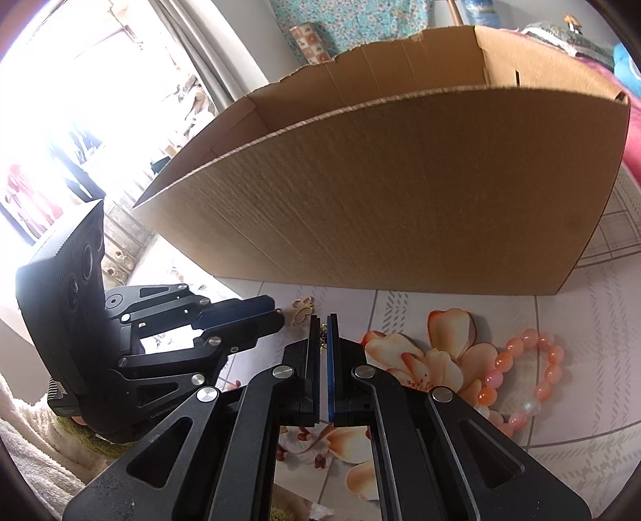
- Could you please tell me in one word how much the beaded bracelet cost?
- Unknown
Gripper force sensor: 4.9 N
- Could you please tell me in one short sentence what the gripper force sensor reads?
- The gripper force sensor reads 4.9 N.
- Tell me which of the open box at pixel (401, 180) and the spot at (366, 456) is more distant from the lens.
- It would be the spot at (366, 456).
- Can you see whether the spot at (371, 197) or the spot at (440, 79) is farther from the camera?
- Farther: the spot at (440, 79)
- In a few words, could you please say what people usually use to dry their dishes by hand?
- A tea towel.
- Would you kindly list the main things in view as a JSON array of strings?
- ["cardboard box", "beaded bracelet", "black robotic gripper", "floral-patterned surface", "small gold-coloured item", "curtain"]
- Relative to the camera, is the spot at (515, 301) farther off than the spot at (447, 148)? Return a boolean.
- True
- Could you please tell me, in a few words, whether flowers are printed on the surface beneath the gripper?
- Yes, flowers are printed there.
